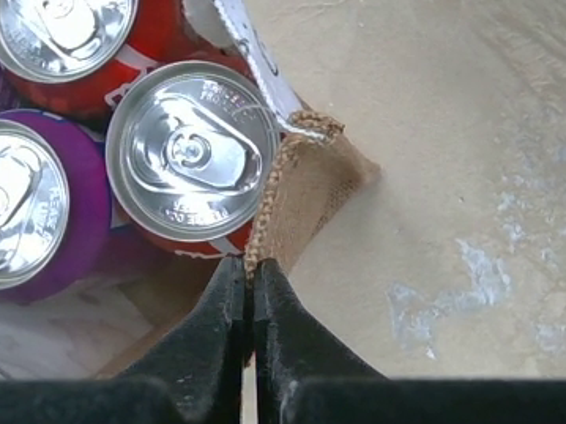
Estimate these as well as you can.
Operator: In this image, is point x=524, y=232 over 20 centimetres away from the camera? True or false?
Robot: True
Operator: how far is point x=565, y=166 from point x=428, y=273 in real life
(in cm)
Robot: 8 centimetres
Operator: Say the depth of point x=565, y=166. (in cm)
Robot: 28 centimetres
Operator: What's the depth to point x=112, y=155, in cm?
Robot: 18 centimetres
